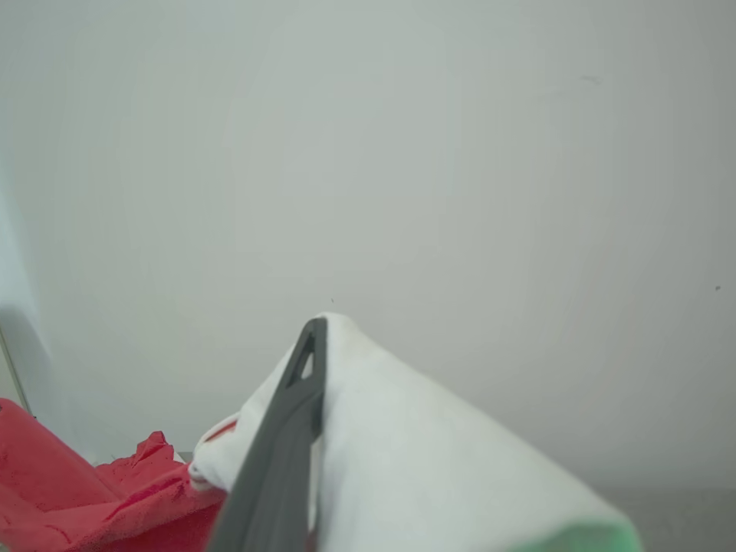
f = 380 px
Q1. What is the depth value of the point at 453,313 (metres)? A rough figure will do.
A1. 0.61 metres.

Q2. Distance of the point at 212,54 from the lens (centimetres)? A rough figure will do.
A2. About 57 centimetres.

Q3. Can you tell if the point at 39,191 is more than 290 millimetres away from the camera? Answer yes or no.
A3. Yes.

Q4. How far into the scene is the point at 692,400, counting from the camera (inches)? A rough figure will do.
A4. Estimated at 20 inches.

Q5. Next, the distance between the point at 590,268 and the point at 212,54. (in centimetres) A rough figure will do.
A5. Close to 64 centimetres.

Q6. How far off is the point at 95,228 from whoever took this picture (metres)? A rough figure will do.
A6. Roughly 0.64 metres from the viewpoint.

